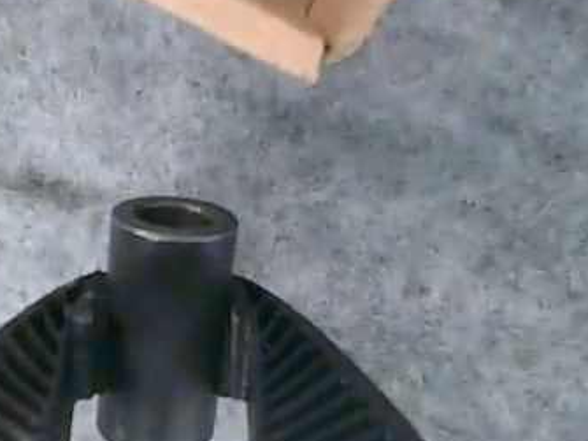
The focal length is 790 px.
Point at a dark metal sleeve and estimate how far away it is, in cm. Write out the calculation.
Position in the image: (171, 243)
Edges: (109, 323), (224, 331)
Span in pixels = sqrt((224 - 109)^2 + (331 - 323)^2) = 115 px
Physical span: about 1.8 cm
Depth = focal length * physical span / span in pixels = 790 * 1.8 / 115 = 12.4 cm
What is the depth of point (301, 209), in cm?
15.4
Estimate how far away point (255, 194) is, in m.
0.15
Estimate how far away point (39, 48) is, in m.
0.15
